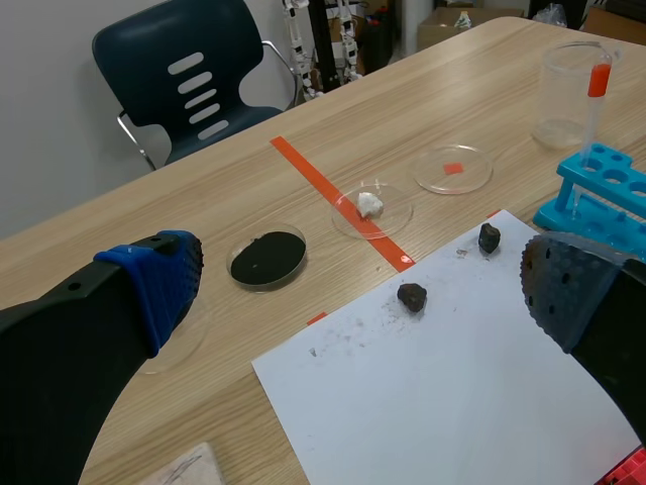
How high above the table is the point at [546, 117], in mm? 32
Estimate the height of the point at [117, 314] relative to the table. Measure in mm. 246
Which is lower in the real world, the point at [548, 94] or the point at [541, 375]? point at [541, 375]
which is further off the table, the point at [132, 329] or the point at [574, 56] point at [132, 329]
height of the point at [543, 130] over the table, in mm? 17
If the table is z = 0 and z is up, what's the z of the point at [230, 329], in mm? 0
